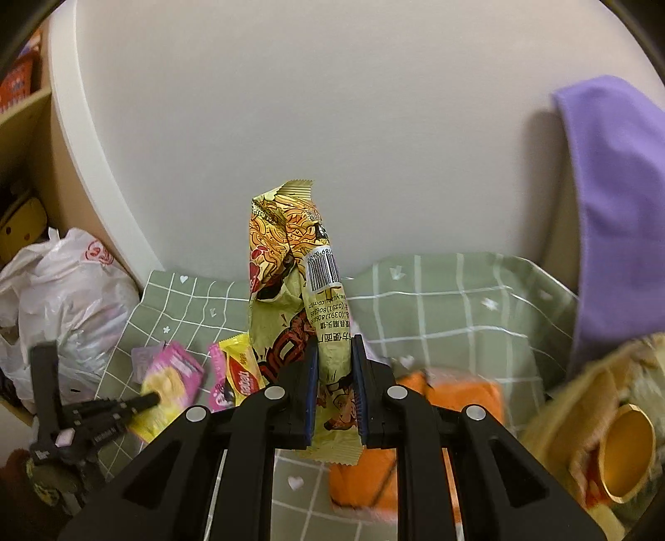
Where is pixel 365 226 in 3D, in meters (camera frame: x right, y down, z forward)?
(0.035, -0.056, 0.270)

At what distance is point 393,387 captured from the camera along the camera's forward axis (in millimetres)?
78

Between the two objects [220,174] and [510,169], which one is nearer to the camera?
[510,169]

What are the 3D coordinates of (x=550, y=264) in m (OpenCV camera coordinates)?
(0.237, -0.016, 0.204)

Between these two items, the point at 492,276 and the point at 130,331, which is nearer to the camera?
the point at 492,276

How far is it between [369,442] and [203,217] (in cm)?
33.2

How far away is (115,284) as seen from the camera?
30.9 cm

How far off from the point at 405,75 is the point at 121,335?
20.04 inches

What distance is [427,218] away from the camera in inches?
9.76

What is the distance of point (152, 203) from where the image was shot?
0.303m

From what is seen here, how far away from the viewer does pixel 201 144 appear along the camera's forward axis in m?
0.233

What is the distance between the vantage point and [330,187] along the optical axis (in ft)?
0.816

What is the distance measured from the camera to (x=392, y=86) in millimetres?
168

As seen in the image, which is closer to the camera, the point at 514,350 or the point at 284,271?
the point at 284,271

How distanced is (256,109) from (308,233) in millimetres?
171

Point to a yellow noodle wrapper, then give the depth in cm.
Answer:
(291, 270), 12.8 cm

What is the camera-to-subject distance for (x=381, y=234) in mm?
273

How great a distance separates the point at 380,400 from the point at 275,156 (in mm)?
240
